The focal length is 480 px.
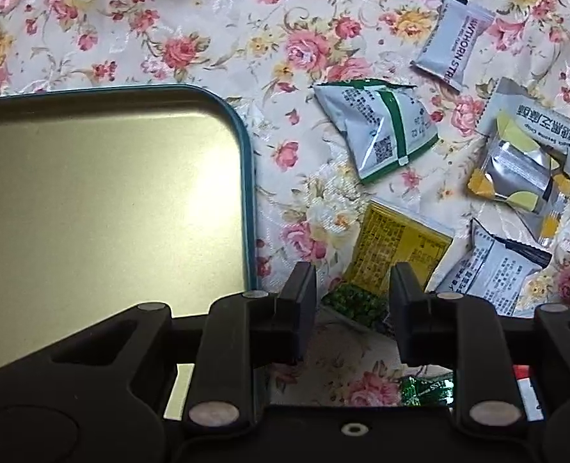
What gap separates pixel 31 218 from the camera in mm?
272

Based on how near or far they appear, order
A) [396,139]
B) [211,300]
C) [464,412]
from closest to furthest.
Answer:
1. [464,412]
2. [396,139]
3. [211,300]

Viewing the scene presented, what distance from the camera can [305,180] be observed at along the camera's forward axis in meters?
0.267

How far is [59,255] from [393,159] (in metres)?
0.204

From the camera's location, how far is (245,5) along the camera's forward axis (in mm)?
274

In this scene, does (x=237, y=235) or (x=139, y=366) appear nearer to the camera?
(x=139, y=366)

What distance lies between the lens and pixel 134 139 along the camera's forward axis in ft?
0.884

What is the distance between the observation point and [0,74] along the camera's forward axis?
277mm

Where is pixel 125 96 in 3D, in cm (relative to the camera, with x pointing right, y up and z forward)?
(-9.3, 7.3, 25.4)

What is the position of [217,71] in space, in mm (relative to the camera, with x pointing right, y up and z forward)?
(-42, 94, 272)

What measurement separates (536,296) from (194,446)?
24.9cm

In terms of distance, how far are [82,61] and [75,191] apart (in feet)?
0.278

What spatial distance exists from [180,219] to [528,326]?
20.8cm

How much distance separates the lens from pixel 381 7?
27.1 centimetres

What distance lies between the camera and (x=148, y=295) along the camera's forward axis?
26.5 centimetres

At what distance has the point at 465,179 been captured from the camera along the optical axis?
260mm

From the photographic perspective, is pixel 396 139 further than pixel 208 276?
No

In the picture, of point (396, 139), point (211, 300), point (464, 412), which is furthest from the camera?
point (211, 300)

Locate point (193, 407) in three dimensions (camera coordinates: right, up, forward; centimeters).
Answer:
(-1.4, -2.7, 6.9)

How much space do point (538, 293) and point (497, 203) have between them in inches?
2.38

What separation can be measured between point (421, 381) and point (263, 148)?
0.519 feet

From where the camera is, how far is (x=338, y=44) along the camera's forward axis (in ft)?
0.888

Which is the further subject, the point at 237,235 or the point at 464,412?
the point at 237,235
